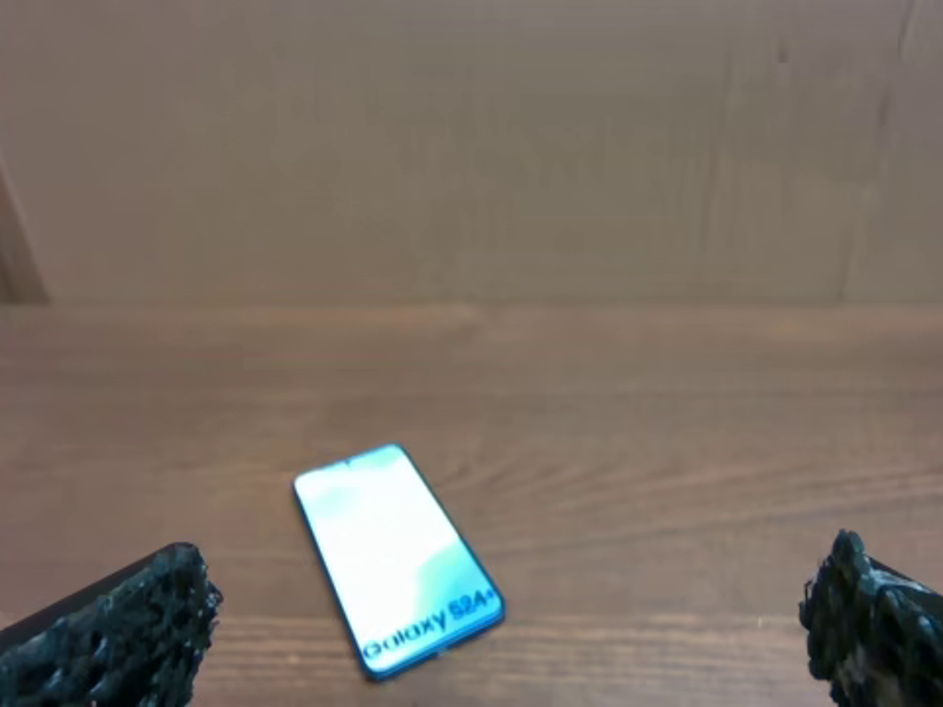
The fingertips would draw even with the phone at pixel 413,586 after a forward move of 0.175 meters.
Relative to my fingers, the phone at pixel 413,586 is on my left.
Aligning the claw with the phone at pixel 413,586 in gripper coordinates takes 0.057 meters left and 0.184 meters down.
